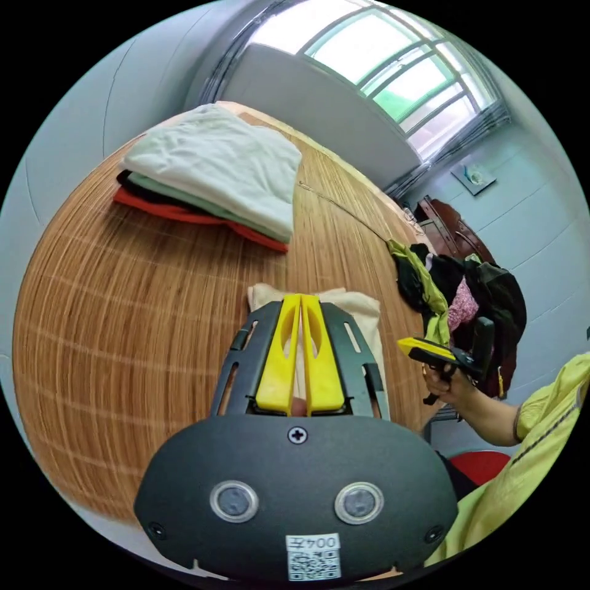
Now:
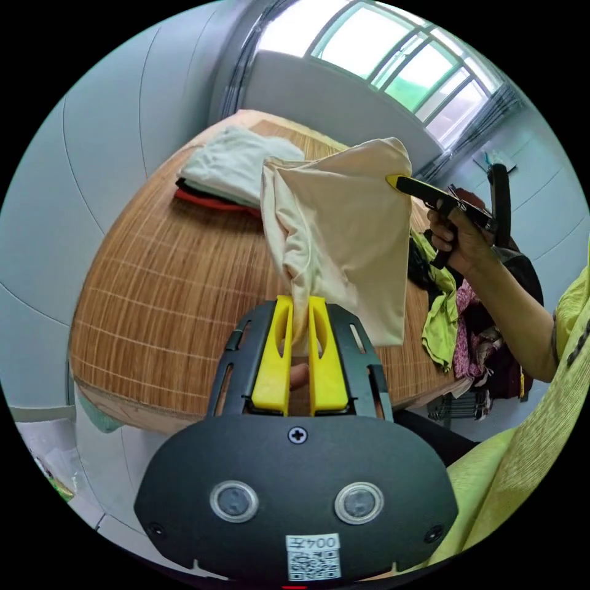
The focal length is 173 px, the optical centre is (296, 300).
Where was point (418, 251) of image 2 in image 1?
[415, 272]
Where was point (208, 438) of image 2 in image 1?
on the gripper
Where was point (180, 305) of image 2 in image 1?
[136, 409]
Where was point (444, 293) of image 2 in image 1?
[436, 314]
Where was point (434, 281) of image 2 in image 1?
[427, 302]
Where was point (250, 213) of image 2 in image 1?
[231, 230]
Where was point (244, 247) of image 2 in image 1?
[224, 291]
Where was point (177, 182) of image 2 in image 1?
[119, 178]
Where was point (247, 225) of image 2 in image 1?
[226, 250]
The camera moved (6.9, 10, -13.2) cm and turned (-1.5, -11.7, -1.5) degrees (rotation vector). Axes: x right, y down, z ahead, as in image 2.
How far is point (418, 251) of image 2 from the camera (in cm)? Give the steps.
Match in image 1: (415, 272)
Lens distortion: too large to triangulate
Depth by eye ≈ 62.6 cm
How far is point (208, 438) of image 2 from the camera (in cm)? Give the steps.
Match in image 1: it moves with the camera, so can't triangulate
Depth by eye ≈ 4.2 cm
